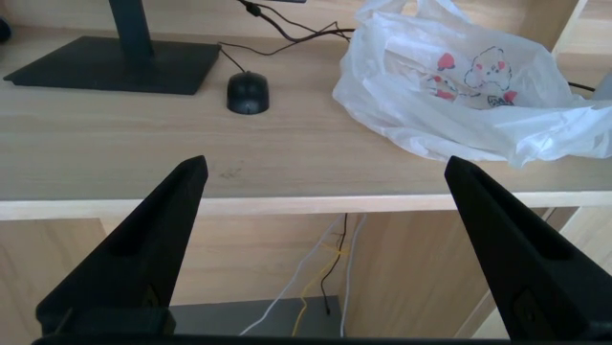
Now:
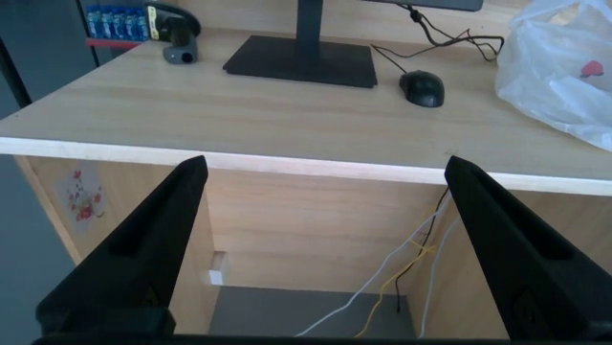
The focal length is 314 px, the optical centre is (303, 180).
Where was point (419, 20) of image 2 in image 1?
[260, 14]
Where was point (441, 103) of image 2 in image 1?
[264, 109]
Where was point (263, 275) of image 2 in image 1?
[181, 291]
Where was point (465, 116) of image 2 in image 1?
[284, 122]
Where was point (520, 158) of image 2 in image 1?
[313, 173]
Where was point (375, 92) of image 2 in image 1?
[197, 99]
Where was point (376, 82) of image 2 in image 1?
[201, 87]
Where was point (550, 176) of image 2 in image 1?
[331, 196]
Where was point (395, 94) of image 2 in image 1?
[218, 100]
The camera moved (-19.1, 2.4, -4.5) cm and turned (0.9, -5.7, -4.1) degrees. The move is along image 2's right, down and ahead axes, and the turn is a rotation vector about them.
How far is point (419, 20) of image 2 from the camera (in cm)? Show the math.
Same point in image 1: (260, 14)
Lens distortion: small
Without the rotation = (260, 14) rotated by (-0.9, 5.7, 4.1) degrees = (303, 20)
Shift in x = 303 - 419 = -116 px
Pixels from centre = 303 - 303 = 0 px
Depth = (focal length · move right - pixels from centre · move ahead) / shift = (314 · (-19.1) - 0 · (-4.5)) / (-116) = (-5997.4 - 0) / (-116) = -5997.4 / (-116) = 51.7 cm
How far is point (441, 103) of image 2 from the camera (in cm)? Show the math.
Same point in image 1: (264, 109)
Lens distortion: small
Without the rotation = (264, 109) rotated by (-0.9, 5.7, 4.1) degrees = (300, 113)
Shift in x = 300 - 441 = -141 px
Pixels from centre = 300 - 303 = -3 px
Depth = (focal length · move right - pixels from centre · move ahead) / shift = (314 · (-19.1) - (-3) · (-4.5)) / (-141) = (-5997.4 - 13.5) / (-141) = -6010.9 / (-141) = 42.6 cm
